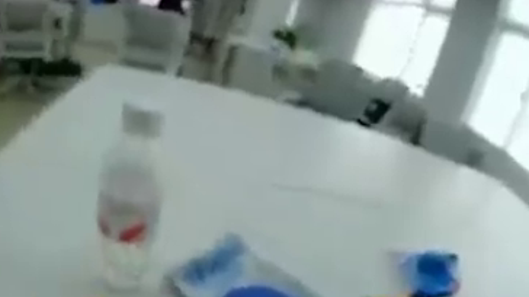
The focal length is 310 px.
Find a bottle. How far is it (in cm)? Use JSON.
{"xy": [130, 184], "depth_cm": 21.8}
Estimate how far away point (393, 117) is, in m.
2.102
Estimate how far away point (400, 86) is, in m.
2.599
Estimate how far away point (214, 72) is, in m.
2.733
